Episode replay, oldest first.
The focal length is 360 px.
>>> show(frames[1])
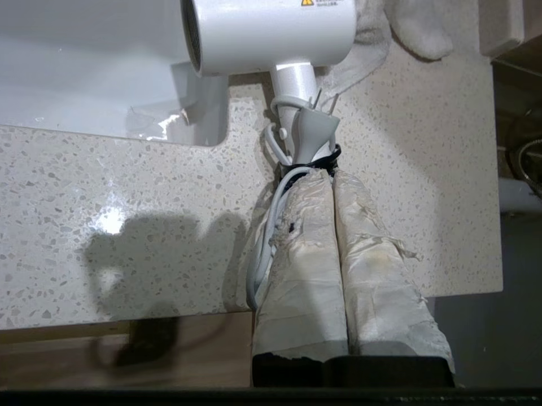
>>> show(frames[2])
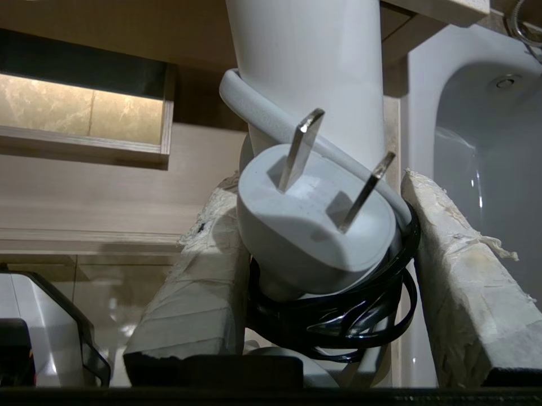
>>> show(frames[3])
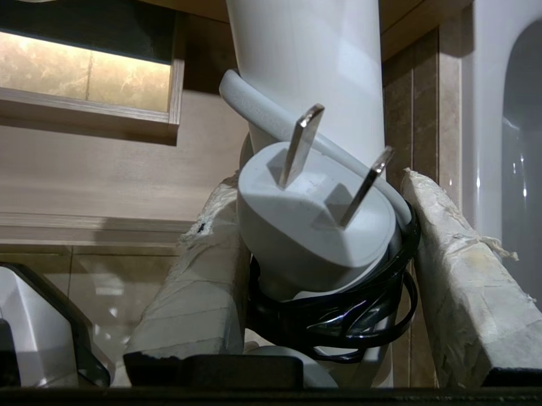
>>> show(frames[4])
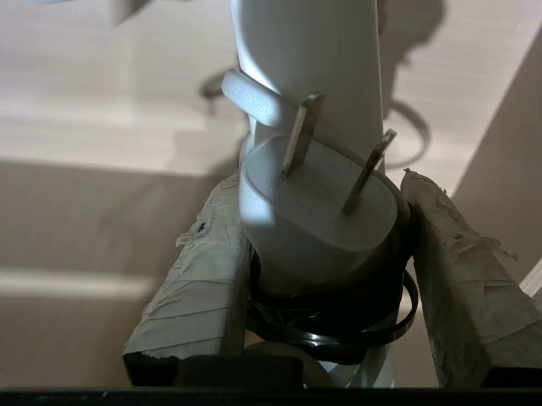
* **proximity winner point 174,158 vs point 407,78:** point 407,78
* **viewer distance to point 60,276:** 10.5 inches
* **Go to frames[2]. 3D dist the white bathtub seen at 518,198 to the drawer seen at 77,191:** 48.3 inches
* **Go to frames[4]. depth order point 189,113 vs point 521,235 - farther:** point 189,113
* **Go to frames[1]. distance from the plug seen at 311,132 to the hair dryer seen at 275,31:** 3.3 inches
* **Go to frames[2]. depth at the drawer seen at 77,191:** 31.7 inches
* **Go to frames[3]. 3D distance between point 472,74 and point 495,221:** 9.5 inches
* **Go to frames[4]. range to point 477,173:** 11.9 inches
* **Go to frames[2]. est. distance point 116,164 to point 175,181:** 5.1 inches
